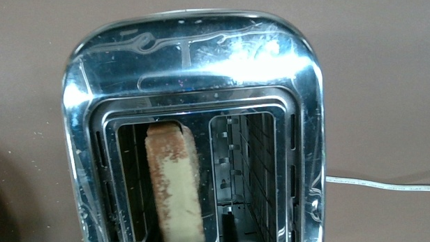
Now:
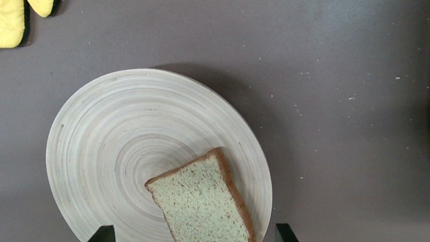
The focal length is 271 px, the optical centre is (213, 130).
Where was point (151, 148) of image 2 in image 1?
out of view
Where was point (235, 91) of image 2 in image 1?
out of view
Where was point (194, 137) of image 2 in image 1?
out of view
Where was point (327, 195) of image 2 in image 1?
out of view
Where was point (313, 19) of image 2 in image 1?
[38, 88]
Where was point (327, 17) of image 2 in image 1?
[49, 87]
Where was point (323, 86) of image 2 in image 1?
[54, 145]
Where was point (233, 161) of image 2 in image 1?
out of view
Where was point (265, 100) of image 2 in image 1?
[3, 155]
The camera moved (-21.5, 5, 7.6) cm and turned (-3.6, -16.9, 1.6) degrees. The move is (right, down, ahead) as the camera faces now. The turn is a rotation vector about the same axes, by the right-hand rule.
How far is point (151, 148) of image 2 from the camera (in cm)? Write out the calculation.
In image 1: out of view, so can't triangulate
Depth by eye: about 35.8 cm
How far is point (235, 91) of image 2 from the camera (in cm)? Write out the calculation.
In image 1: out of view, so can't triangulate
Depth by eye: about 32.7 cm
